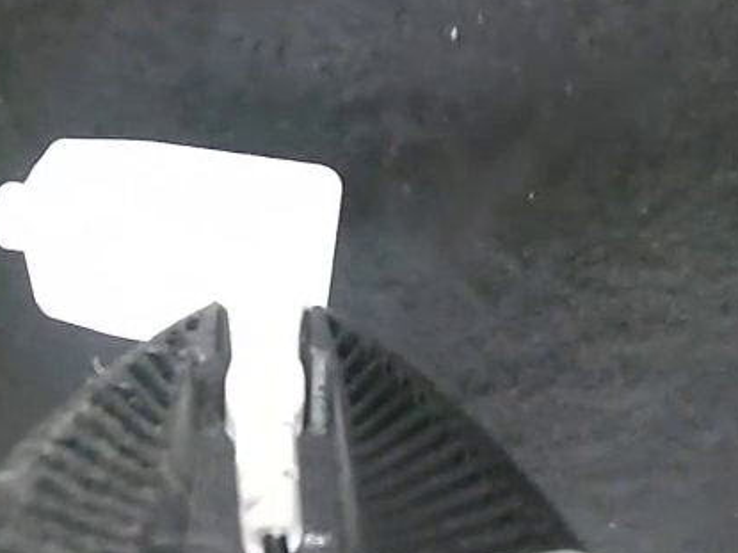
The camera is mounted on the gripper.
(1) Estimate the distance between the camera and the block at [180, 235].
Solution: roughly 14.0 centimetres
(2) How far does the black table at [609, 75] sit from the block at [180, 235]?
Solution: roughly 8.0 centimetres
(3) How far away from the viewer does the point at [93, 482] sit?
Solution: roughly 9.1 centimetres
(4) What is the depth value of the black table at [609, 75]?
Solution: roughly 14.4 centimetres
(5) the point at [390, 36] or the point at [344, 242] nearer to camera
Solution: the point at [390, 36]
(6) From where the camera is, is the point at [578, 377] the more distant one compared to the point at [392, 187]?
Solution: yes
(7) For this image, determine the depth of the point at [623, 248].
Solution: roughly 16.7 centimetres
